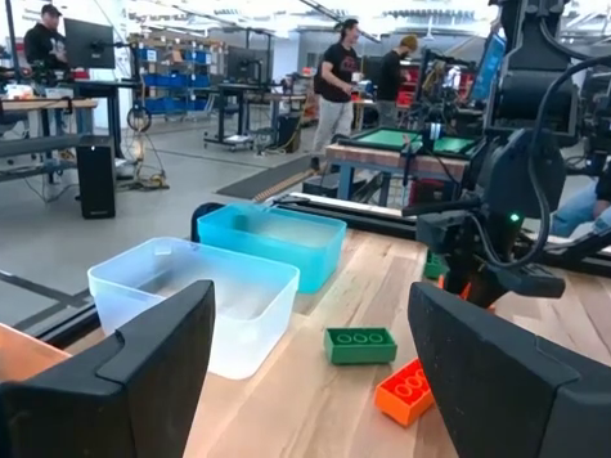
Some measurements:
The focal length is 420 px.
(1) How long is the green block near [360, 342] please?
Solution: Probably 2.7 inches.
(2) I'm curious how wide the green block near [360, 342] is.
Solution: Something like 1.4 inches.
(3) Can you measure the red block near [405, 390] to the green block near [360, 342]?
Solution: I'd say 2.7 inches.
